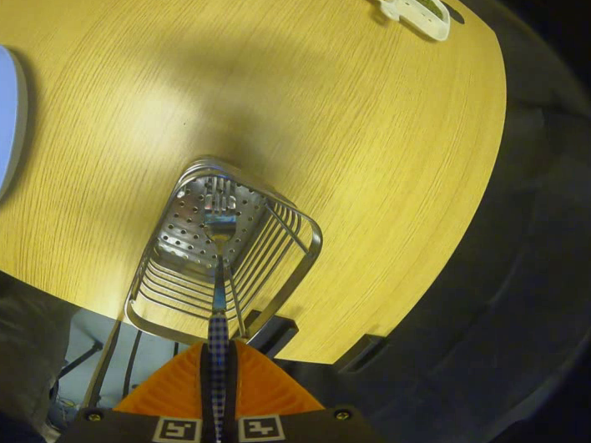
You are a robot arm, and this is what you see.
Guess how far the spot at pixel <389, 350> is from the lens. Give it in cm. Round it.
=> 33 centimeters
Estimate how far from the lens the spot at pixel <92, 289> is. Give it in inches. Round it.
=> 8 inches
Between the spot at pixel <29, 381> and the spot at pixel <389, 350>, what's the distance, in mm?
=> 498 millimeters
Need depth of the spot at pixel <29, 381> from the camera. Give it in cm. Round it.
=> 16 centimeters
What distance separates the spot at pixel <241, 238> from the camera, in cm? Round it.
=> 23 centimeters
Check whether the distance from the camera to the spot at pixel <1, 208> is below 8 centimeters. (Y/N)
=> N
